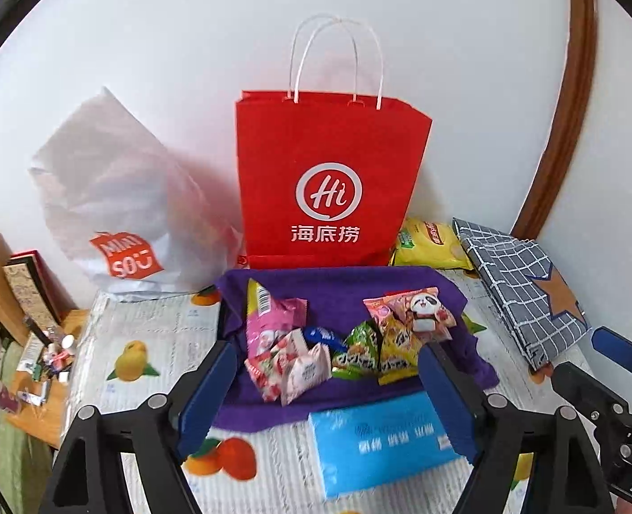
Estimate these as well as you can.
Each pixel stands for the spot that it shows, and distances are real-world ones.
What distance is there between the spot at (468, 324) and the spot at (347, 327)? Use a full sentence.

Between the spot at (468, 324) and the spot at (347, 327), the distance is 20.0 cm.

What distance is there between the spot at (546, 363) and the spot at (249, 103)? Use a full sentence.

Between the spot at (546, 363) and the spot at (249, 103), the distance is 55.6 cm.

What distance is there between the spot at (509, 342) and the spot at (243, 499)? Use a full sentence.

Between the spot at (509, 342) and the spot at (243, 499), the distance is 44.3 cm.

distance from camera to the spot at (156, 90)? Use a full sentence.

The depth of the spot at (156, 90) is 31.1 cm.

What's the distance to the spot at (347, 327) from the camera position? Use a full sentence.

The range from the camera to the spot at (347, 327) is 36.8 cm.

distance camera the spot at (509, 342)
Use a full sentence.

The spot at (509, 342) is at a depth of 35.6 cm.

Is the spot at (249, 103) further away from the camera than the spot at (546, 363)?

nope

